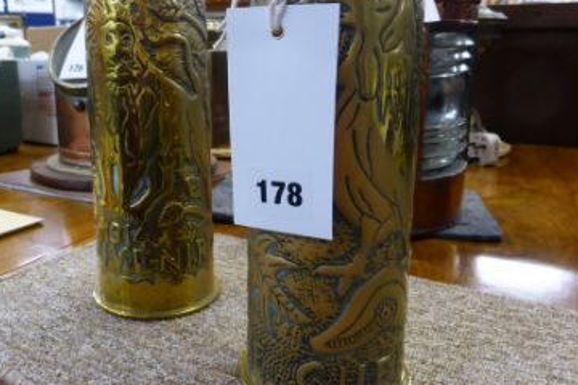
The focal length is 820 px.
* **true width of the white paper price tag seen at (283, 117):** 5.4cm
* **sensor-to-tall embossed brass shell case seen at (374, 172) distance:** 42.9cm
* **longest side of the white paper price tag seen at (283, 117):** 11.8cm
